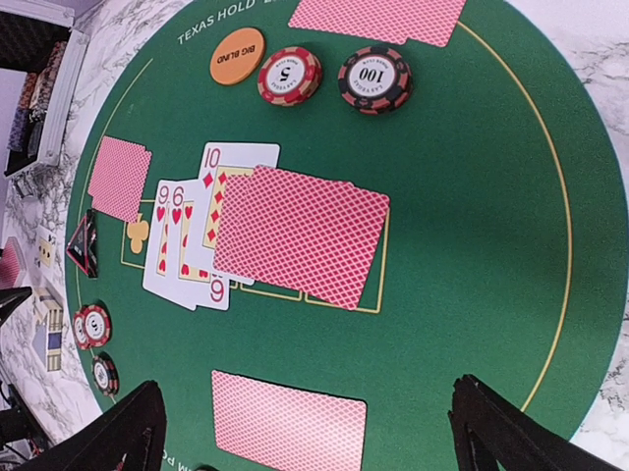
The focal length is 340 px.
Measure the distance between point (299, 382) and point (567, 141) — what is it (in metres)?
0.20

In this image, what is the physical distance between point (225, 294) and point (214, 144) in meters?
0.10

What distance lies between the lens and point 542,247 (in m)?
0.14

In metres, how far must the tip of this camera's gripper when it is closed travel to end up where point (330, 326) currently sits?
0.09

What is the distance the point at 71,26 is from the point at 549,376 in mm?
624

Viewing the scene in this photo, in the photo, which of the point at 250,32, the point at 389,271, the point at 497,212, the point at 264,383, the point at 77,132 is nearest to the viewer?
the point at 497,212

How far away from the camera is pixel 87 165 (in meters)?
0.31

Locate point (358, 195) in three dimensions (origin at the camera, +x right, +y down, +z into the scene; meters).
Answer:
(0.027, -0.020, 0.178)

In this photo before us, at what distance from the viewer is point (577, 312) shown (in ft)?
0.41

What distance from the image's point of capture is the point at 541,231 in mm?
136

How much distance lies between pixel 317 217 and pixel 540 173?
0.12m

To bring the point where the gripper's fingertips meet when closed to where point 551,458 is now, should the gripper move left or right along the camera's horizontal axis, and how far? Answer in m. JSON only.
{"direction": "right", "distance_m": 0.050}

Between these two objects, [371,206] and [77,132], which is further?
[77,132]

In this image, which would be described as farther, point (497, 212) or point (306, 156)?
point (306, 156)

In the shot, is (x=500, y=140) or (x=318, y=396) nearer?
(x=500, y=140)

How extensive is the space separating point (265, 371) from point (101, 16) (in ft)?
1.74

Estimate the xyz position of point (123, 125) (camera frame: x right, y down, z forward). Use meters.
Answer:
(-0.179, -0.106, 0.287)

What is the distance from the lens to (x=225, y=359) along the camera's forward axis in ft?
0.69

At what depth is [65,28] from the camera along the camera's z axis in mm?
341

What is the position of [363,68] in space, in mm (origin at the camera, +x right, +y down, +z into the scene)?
(31, -92, 172)

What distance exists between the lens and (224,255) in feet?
0.70

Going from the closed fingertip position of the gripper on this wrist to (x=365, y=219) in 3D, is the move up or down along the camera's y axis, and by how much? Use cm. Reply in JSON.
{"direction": "up", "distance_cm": 5.9}

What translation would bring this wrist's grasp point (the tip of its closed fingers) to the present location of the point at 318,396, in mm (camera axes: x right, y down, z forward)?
(6, 42, 85)

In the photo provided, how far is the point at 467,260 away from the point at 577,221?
0.06 meters

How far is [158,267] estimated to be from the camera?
9.56 inches

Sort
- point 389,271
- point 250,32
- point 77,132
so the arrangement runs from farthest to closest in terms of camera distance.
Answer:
point 77,132, point 250,32, point 389,271

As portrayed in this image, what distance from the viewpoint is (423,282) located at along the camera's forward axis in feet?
0.53
